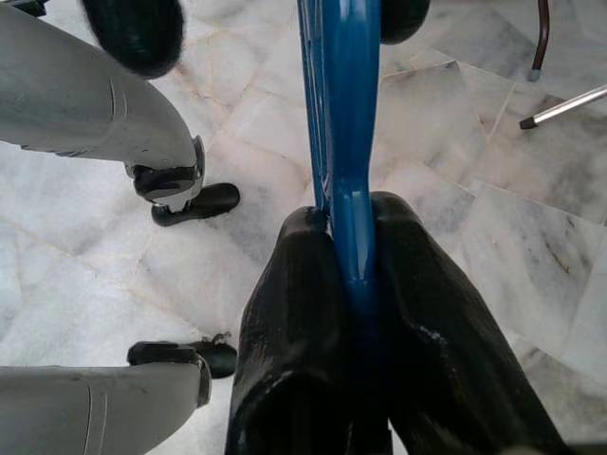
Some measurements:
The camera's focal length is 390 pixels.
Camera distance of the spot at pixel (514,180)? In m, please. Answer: 0.926 metres
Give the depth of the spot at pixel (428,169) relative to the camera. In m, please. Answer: 0.915 metres
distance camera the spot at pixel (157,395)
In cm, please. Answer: 32.7 centimetres
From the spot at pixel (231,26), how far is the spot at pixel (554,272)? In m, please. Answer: 0.990 metres
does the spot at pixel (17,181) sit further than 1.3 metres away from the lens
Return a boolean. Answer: False
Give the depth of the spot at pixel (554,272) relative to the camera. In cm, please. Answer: 87.6 centimetres
